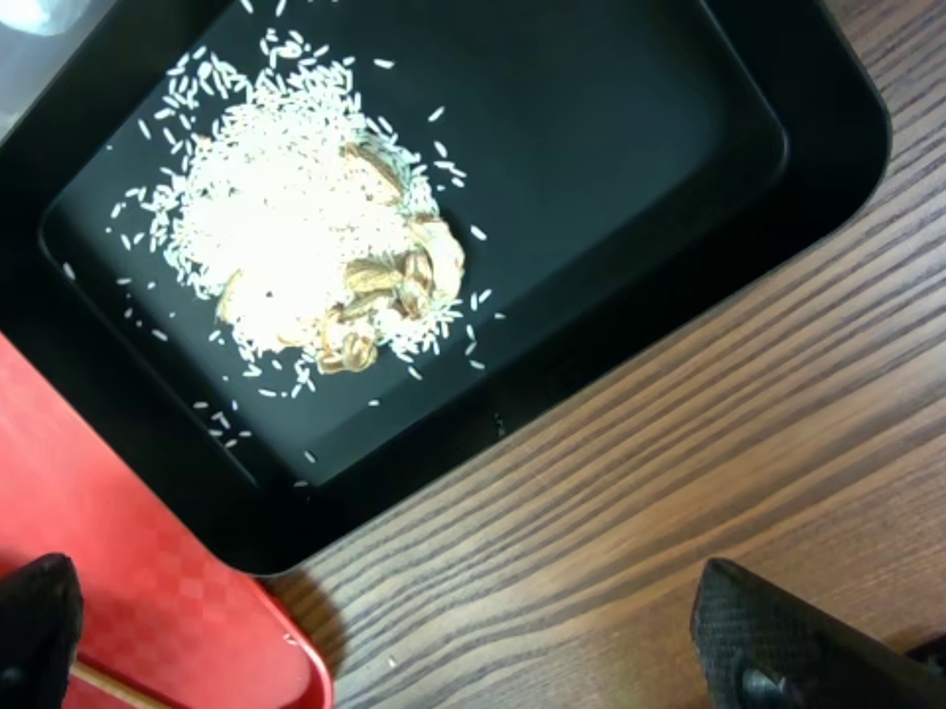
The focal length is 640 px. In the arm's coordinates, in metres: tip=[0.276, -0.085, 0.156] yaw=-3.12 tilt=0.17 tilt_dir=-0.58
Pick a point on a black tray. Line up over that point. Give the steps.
Black tray: at (665, 130)
Where the gripper would land: (446, 307)
Error right in the picture ~ 0.072 m
Error up in the picture ~ 0.065 m
Picture right, in the arm's axes = (cos(yaw), sin(yaw)) = (cos(-3.12), sin(-3.12)) = (-1.000, -0.022)
Picture up, in the arm's axes = (-sin(yaw), cos(yaw)) = (0.022, -1.000)
Move = error right * picture right + error up * picture up = 0.072 * (-1.000, -0.022) + 0.065 * (0.022, -1.000) = (-0.071, -0.067) m
New position = tip + move = (0.276, -0.085) + (-0.071, -0.067) = (0.205, -0.152) m
Distance to move = sqrt((-0.071)**2 + (-0.067)**2) = 0.098 m
Already lined up (within 0.02 m)? 0.098 >= 0.02, so no
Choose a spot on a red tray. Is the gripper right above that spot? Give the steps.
Red tray: at (26, 493)
Where the gripper would land: (446, 307)
Error right in the picture ~ -0.206 m
Error up in the picture ~ -0.107 m
Picture right, in the arm's axes = (cos(yaw), sin(yaw)) = (cos(-3.12), sin(-3.12)) = (-1.000, -0.022)
Picture up, in the arm's axes = (-sin(yaw), cos(yaw)) = (0.022, -1.000)
Move = error right * picture right + error up * picture up = -0.206 * (-1.000, -0.022) + (-0.107) * (0.022, -1.000) = (0.204, 0.112) m
New position = tip + move = (0.276, -0.085) + (0.204, 0.112) = (0.480, 0.027) m
Distance to move = sqrt(0.204**2 + 0.112**2) = 0.233 m
Lined up (within 0.02 m)? 0.233 >= 0.02, so no
